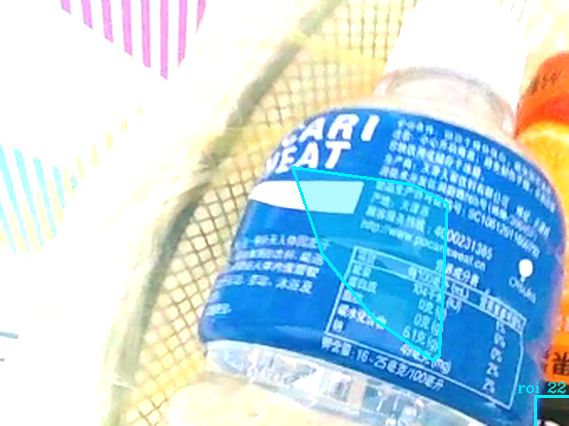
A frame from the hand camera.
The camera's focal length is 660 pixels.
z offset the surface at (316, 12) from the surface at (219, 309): 1.3 inches
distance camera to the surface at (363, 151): 4.4 inches
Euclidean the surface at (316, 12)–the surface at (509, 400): 3.6 inches
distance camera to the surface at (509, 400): 4.0 inches
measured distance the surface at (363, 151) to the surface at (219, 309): 1.4 inches
